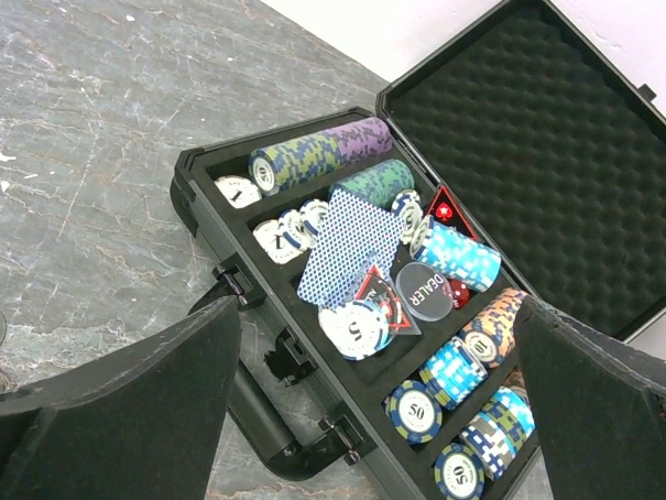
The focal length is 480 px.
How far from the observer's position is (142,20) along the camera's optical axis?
1.616 ft

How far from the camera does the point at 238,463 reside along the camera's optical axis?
316 millimetres

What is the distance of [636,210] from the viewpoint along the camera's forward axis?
42.7 cm

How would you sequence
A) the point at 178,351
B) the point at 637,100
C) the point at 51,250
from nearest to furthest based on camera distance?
the point at 178,351 < the point at 51,250 < the point at 637,100

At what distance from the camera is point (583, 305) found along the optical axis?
42.0 cm

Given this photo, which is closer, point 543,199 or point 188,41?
point 543,199

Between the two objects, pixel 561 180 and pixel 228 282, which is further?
pixel 561 180

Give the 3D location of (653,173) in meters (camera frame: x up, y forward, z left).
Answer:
(0.074, 0.426, -0.309)

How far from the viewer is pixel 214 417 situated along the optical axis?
0.419ft

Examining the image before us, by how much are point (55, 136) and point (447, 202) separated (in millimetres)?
324

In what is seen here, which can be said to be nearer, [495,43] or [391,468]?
[391,468]

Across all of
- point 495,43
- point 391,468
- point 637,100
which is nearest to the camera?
point 391,468

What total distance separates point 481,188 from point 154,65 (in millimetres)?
334

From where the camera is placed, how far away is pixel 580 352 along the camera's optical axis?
95 millimetres

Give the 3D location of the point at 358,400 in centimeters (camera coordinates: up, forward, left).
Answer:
(-9.6, 30.3, -1.7)

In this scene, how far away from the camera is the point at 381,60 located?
1.981 feet

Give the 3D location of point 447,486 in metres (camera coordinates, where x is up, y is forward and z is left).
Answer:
(-0.153, 0.300, -0.075)

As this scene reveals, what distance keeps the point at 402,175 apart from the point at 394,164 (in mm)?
12

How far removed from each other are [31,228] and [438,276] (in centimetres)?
29.6

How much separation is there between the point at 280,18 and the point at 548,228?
15.70 inches

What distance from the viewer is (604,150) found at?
44.1cm

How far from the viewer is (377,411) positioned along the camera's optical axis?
30.5 cm

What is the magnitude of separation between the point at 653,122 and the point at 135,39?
50.4cm
